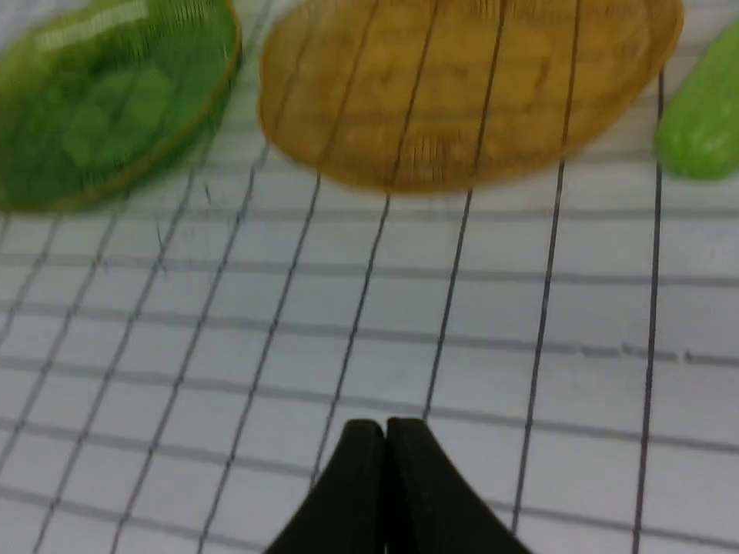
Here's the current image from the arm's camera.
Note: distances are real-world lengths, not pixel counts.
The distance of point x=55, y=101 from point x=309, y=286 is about 0.26 meters.
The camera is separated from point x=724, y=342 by 0.30 meters.
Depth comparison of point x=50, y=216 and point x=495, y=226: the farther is point x=50, y=216.
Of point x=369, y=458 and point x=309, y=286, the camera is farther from point x=309, y=286.
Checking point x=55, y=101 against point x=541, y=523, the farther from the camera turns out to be point x=55, y=101.
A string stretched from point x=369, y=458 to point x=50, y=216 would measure 0.41 meters.
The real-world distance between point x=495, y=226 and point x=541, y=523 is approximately 0.14 meters.
